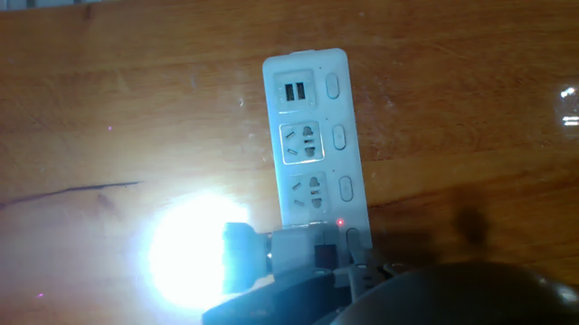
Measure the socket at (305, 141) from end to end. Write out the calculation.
Actual span ≈ 3.3 cm
Endpoints: (281, 145), (321, 140)
Span in the image = √((321 - 281)² + (145 - 140)²) = 40 px
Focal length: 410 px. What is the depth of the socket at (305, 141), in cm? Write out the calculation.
Distance = focal length × actual span / span in the image = 410 × 3.3 / 40 = 33.8 cm
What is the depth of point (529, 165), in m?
0.354
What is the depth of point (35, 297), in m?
0.366
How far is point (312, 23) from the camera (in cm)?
36.6
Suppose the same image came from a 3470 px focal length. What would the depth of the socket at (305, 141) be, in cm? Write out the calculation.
Distance = focal length × actual span / span in the image = 3470 × 3.3 / 40 = 286.3 cm
